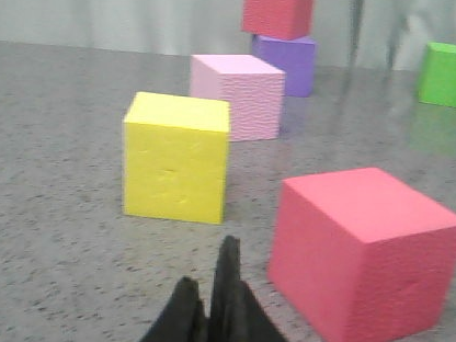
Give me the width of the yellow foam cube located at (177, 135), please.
0.059 metres
